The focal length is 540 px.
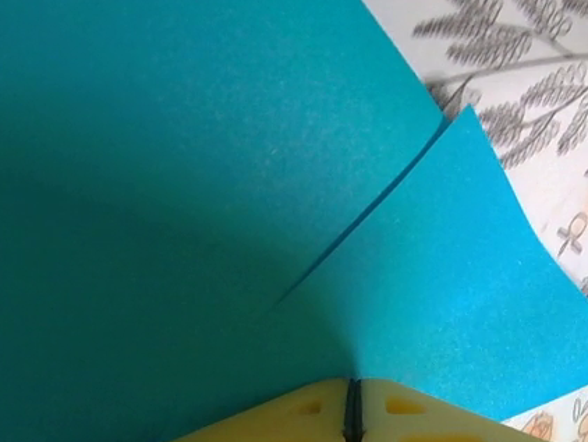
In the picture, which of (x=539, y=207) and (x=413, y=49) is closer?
(x=413, y=49)

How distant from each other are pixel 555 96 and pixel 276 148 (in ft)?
0.191

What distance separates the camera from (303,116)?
0.072 m

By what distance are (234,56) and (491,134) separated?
0.161ft

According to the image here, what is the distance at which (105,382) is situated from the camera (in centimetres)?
7.4

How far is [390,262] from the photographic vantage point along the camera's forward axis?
0.087 m

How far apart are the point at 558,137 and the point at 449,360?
0.048m

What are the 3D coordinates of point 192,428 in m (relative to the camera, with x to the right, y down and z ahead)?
(-0.015, 0.030, 0.082)

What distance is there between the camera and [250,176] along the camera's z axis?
7.2 centimetres

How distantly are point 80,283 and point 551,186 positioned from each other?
8.6cm

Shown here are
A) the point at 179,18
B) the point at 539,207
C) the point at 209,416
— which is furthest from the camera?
the point at 539,207

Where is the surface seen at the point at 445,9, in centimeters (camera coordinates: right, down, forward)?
(2.3, -3.2, 7.9)

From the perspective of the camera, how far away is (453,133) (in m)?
0.086

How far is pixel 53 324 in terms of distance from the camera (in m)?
0.068

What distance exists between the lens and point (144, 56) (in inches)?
2.42

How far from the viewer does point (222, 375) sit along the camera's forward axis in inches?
3.19

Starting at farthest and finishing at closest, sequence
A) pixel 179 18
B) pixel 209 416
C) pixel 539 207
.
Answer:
pixel 539 207 → pixel 209 416 → pixel 179 18

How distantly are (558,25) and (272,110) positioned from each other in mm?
58

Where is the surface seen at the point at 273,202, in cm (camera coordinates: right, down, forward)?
(-0.3, -0.3, 7.5)

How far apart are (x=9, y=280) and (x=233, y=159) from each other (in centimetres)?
2.9

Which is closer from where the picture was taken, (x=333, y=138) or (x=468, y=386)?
(x=333, y=138)

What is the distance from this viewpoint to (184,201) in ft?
0.227

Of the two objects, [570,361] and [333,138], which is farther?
[570,361]
